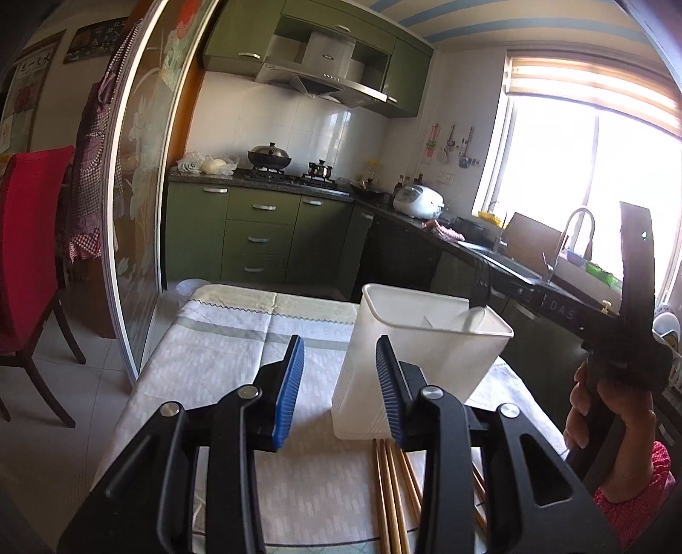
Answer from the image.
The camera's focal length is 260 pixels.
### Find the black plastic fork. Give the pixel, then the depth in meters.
black plastic fork not found

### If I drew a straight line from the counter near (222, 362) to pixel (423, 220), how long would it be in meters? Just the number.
1.52

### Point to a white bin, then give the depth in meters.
(409, 350), 0.18 metres

